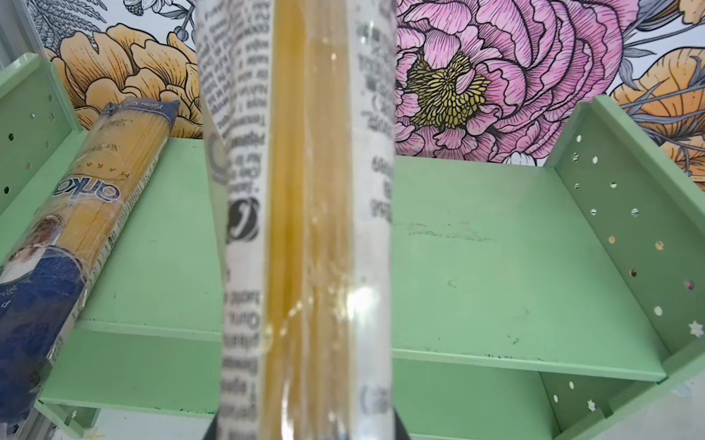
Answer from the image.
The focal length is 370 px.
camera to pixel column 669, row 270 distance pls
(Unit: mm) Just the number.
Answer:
287
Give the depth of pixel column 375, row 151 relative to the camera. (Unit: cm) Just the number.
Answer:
7.0
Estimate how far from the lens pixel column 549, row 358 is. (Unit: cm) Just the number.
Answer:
26.9
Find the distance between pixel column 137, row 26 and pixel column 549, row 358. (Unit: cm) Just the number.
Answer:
47.1
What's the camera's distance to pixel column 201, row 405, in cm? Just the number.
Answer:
35.5
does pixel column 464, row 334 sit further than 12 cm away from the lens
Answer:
Yes.
